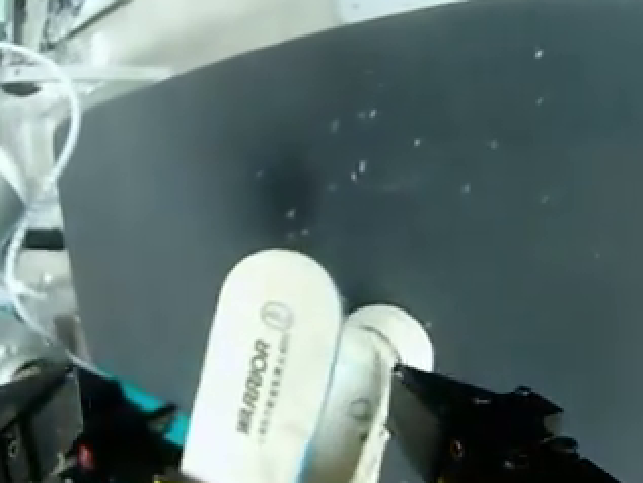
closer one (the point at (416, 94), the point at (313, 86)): point at (416, 94)
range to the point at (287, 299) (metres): 0.188
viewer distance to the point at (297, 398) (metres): 0.183
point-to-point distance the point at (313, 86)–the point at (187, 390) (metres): 0.388
